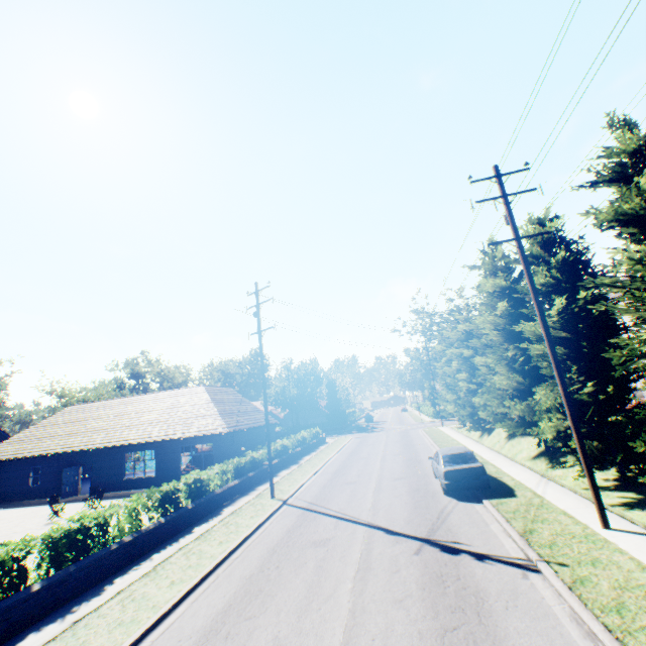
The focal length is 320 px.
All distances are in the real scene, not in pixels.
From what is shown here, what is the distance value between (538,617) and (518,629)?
0.58 m

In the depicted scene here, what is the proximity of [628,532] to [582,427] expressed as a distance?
13.2 ft

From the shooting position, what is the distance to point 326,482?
19062mm

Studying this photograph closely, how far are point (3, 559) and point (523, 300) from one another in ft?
74.3

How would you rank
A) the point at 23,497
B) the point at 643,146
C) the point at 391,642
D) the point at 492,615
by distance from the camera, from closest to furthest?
the point at 391,642 → the point at 492,615 → the point at 643,146 → the point at 23,497

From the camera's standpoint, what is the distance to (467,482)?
13203 mm

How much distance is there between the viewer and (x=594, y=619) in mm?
5688

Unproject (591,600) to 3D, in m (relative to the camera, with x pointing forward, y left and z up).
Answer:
(6.18, -5.14, -5.30)

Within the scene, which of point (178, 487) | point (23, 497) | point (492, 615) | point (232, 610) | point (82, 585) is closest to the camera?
point (492, 615)

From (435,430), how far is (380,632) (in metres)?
34.5

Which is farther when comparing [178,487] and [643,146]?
[178,487]

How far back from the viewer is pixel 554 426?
12.4 metres

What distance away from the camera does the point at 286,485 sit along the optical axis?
19.4m

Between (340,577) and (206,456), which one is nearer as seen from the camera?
(340,577)

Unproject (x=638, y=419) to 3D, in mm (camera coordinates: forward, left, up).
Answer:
(8523, -8324, -2544)

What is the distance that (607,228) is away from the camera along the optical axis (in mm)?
9109

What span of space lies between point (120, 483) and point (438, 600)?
2685 centimetres

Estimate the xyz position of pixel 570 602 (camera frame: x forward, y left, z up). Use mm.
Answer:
(6250, -4795, -5400)

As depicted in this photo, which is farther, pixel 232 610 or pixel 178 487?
pixel 178 487

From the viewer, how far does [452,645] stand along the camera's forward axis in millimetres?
5645

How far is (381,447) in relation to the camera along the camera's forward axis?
30.4 m

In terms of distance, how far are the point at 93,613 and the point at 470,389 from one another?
26.8 metres

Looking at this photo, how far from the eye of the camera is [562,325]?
12.8 meters
